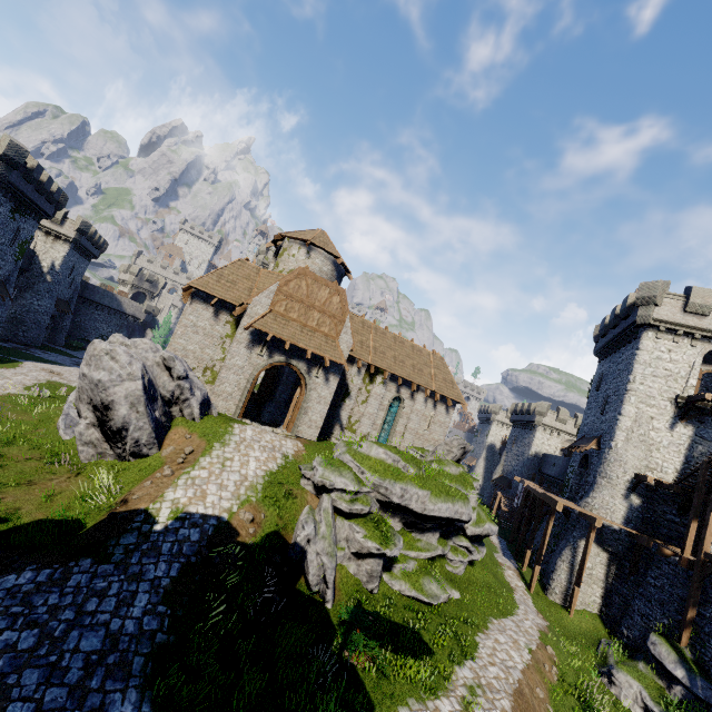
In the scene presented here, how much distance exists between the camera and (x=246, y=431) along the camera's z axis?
689 inches

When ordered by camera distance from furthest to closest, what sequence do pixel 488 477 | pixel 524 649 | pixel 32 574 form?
pixel 488 477 → pixel 524 649 → pixel 32 574

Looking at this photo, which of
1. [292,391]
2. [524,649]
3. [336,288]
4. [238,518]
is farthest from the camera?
[292,391]

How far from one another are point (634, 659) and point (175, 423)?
80.8 feet

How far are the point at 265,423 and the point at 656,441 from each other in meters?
27.4

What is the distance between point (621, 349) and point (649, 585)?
1720 cm

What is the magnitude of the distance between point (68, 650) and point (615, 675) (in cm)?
2139

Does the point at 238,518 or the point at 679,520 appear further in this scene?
the point at 679,520

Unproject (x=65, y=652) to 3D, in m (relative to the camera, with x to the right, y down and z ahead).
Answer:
(-5.73, 5.84, 7.02)

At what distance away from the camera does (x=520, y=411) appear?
56.4 m

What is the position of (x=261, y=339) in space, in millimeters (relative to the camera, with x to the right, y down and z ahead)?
(-5157, -885, 19531)

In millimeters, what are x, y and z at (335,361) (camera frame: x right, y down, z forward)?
(-1206, 293, 20859)

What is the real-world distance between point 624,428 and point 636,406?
5.86 feet

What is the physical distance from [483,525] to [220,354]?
18816mm

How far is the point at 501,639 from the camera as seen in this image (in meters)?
14.7

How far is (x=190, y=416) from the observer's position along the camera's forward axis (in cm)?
1666

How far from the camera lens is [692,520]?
1880 centimetres

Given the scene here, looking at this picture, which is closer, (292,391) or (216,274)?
(216,274)

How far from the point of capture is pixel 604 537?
22922mm

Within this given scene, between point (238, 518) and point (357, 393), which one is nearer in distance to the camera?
point (238, 518)

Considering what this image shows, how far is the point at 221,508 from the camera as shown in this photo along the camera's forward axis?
475 inches

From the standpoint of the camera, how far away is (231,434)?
1661 cm

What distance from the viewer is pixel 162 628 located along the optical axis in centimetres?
827
